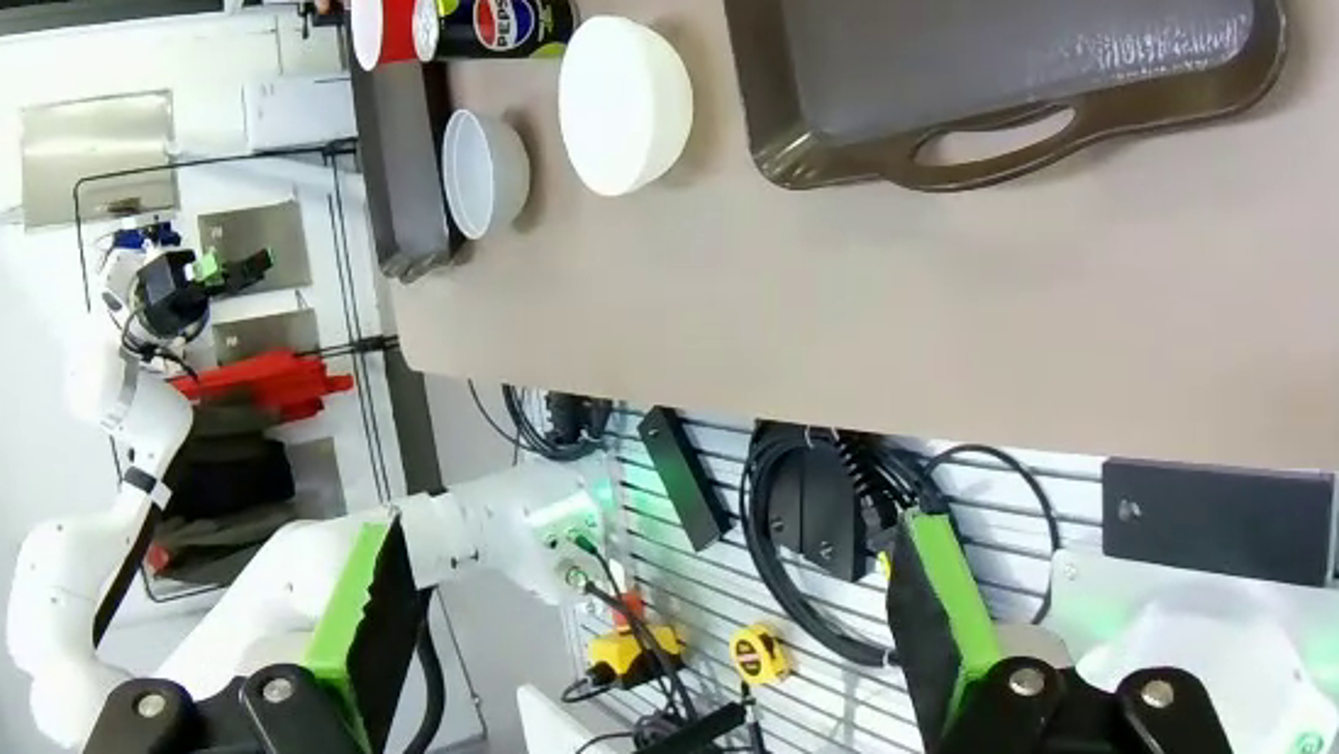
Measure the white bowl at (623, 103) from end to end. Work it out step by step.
True size ≈ 10.9 cm
Edge pixels: (626, 20), (626, 193)
Size in the image = 193 − 20 = 173 px
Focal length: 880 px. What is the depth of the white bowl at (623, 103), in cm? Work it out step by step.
Distance = focal length × true size / size in the image = 880 × 10.9 / 173 = 55.4 cm
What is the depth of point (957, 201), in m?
0.388
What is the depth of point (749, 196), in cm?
51.3
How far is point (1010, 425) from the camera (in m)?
0.379
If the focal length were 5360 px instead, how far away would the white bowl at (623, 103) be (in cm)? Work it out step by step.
Distance = focal length × true size / size in the image = 5360 × 10.9 / 173 = 337.7 cm
